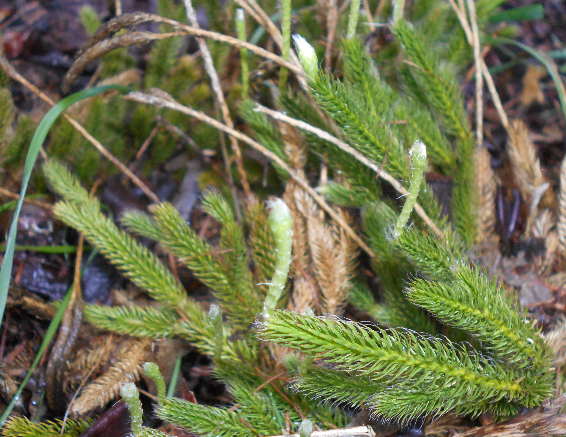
> How far does the thin green grass blade at pixel (519,14) lie from the point of view of this shot (m)? No need to be exact.
~0.15 meters.
> What is the Euclidean distance between the spot at (172,309) and the thin green grass blade at pixel (519,14) (m)? No need to be exact.
~0.14 meters.
> Need depth of the fallen twig at pixel (356,155) from the camera. In m, please. No need to be exact.
~0.10 meters.
> From where this photo was taken, how far away is the brown dried stalk at pixel (258,148) (m)? No need to be exact.
~0.12 meters.
> Give the depth of the spot at (19,358) relative to the camera. In m, please. No need to be exact.
~0.11 meters.
